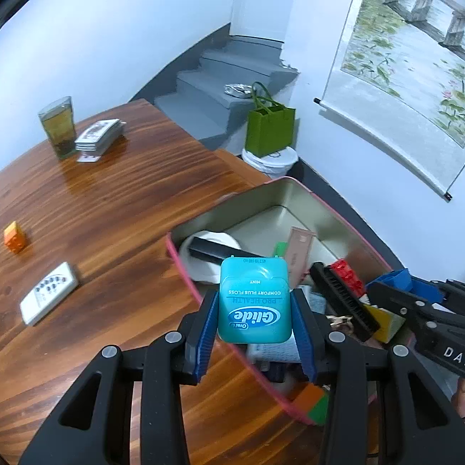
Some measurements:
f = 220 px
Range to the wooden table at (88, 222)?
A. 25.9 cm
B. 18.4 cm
A

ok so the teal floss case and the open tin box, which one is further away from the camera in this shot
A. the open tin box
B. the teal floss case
A

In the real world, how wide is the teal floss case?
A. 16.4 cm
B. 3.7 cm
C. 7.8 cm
B

